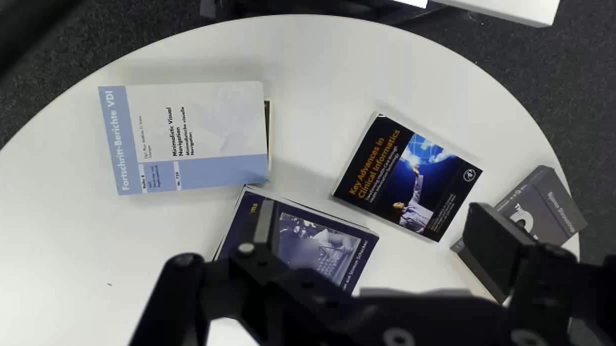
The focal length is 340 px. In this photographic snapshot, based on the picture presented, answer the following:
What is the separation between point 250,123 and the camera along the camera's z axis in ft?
1.609

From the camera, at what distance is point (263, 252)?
112 millimetres

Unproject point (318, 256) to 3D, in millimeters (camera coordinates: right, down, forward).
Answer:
(16, 131, 539)

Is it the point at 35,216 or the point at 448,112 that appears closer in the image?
the point at 35,216

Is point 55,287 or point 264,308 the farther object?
point 55,287

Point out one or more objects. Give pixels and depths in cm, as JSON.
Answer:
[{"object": "round white desk", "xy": [312, 47], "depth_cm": 50.8}, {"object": "navy book", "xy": [321, 242], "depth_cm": 53.3}, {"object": "dark grey book", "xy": [553, 207], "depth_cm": 64.5}, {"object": "black paperback", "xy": [408, 180], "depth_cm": 58.7}]

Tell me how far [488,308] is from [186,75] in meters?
0.486

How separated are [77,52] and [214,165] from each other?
104.2 cm

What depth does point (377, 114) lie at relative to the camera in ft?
1.813

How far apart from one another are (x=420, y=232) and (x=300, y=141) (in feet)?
0.902

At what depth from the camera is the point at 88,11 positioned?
1157 mm

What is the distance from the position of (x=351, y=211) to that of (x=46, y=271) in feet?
1.578

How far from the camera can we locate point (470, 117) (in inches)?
23.15

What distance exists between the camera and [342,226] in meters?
0.534

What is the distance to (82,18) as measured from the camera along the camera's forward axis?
115.8 centimetres

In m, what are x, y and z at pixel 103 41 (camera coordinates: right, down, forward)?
(-0.716, -0.460, 1.186)

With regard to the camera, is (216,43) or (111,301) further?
(111,301)

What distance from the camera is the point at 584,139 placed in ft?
5.278
